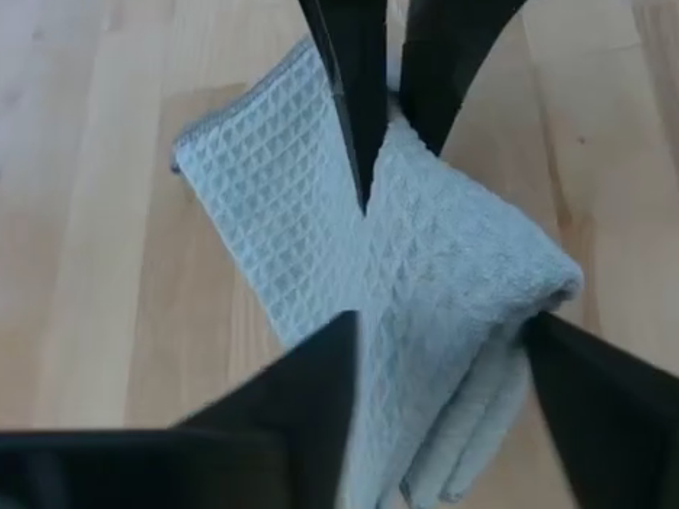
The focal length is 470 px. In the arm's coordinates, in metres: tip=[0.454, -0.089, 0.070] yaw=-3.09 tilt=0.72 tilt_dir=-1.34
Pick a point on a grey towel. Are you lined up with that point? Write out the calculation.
Grey towel: pixel (399, 263)
Going straight down, the gripper lands at: (446, 334)
Offset right in the image ~ -0.011 m
Offset up in the image ~ 0.019 m
Image right, in the arm's axes = (cos(yaw), sin(yaw)) = (cos(-3.09), sin(-3.09)) = (-0.999, -0.052)
Image up, in the arm's axes = (-sin(yaw), cos(yaw)) = (0.052, -0.999)
Move = offset right * image right + offset up * image up = -0.011 * (-0.999, -0.052) + 0.019 * (0.052, -0.999) = (0.012, -0.018) m
Goal = tip + move = (0.454, -0.089) + (0.012, -0.018) = (0.466, -0.107) m
Length of the move = sqrt(0.012**2 + (-0.018)**2) = 0.022 m
Lined up (within 0.02 m)? 0.022 >= 0.02, so no
